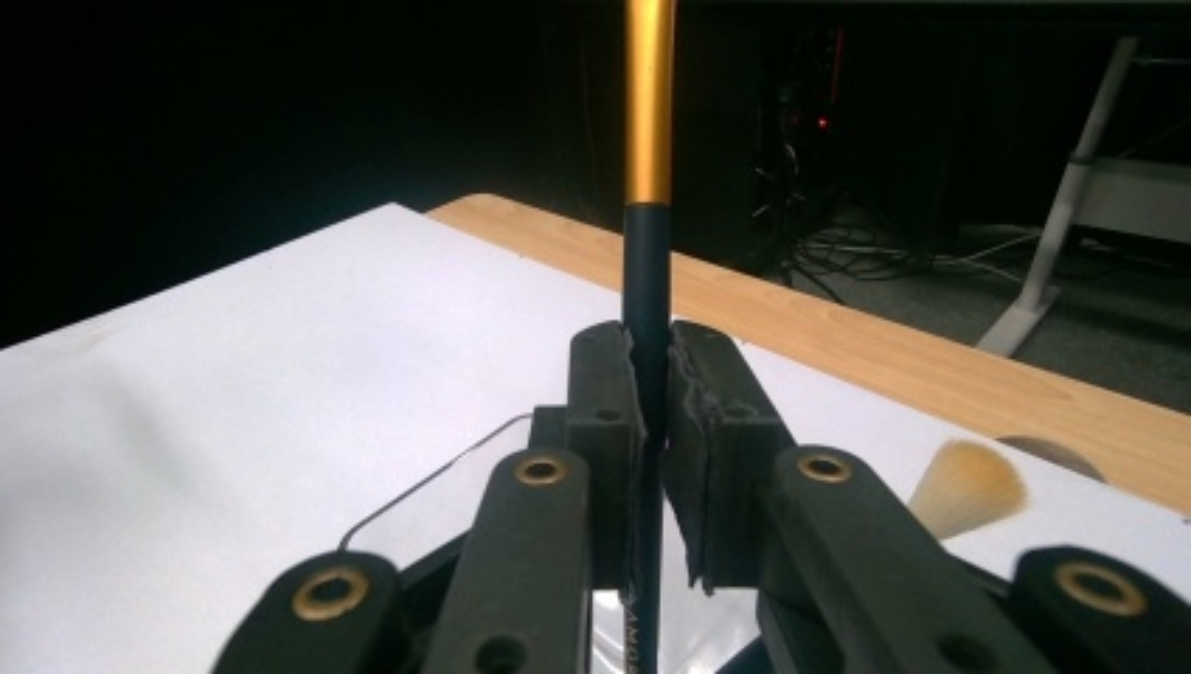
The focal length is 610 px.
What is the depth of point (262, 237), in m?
0.97
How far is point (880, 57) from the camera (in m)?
1.50
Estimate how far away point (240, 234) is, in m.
0.94
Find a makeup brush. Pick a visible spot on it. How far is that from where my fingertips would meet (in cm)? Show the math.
Where the fingertips would meet: pixel (643, 372), depth ≈ 11.2 cm
Makeup brush: pixel (970, 495), depth ≈ 25.5 cm
Ahead = object depth - fingertip depth = 25.5 - 11.2 = 14.3 cm
Right of the fingertips ≈ 14.9 cm
Down from the fingertips ≈ 6.0 cm
Distance = sqrt(ahead^2 + right^2 + down^2) = sqrt(14.3^2 + 14.9^2 + 6.0^2) = 21.5 cm
